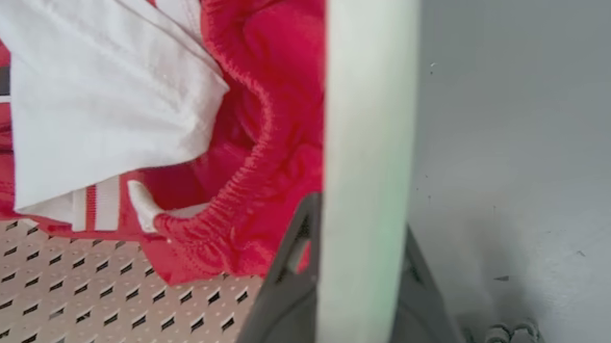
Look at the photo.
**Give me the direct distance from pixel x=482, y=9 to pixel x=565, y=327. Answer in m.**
0.183 meters

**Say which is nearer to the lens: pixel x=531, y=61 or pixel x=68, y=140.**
Pixel x=68, y=140

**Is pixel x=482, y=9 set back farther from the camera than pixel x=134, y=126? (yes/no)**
Yes

